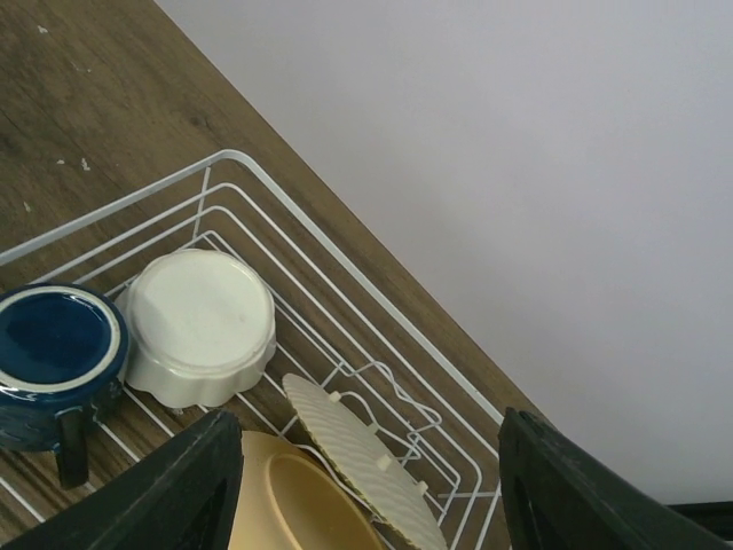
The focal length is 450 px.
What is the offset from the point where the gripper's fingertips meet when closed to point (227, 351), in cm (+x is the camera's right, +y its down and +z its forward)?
(-11.1, 2.7, 26.2)

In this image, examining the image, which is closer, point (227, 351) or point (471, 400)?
point (227, 351)

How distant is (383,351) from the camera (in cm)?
51.8

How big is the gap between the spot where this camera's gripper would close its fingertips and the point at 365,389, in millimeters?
397

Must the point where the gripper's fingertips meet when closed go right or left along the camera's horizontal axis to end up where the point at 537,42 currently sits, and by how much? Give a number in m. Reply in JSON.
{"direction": "right", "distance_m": 0.149}

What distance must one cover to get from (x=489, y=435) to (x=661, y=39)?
431 millimetres

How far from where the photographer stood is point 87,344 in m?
0.27

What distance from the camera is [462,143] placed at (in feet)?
1.55

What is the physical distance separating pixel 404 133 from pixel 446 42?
0.10 m

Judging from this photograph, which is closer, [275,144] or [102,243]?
[102,243]

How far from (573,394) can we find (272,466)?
0.43 meters

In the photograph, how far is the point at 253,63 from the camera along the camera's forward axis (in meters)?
0.56

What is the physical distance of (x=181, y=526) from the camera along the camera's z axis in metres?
0.07

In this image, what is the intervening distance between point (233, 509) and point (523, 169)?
0.43 m

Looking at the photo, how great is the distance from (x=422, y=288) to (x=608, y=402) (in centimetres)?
26.7

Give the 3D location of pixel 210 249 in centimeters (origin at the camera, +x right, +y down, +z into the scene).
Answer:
(-16.1, -2.7, 46.5)

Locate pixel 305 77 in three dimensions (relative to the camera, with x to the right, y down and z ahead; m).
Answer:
(-0.071, -0.237, 0.534)

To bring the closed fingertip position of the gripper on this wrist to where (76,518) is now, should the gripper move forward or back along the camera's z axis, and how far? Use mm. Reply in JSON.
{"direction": "back", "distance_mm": 42}

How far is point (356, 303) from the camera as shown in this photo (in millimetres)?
533

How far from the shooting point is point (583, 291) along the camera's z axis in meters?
0.48

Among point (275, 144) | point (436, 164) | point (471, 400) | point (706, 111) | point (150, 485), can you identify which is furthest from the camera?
point (275, 144)

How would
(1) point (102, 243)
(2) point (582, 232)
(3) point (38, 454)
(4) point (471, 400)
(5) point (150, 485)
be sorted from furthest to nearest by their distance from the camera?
(4) point (471, 400) > (2) point (582, 232) > (1) point (102, 243) > (3) point (38, 454) > (5) point (150, 485)

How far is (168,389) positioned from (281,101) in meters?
0.39

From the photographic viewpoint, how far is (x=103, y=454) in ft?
1.10

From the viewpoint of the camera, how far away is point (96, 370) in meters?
0.27

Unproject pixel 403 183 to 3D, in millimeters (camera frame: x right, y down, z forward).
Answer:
(47, -109, 537)

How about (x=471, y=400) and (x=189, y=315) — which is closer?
(x=189, y=315)
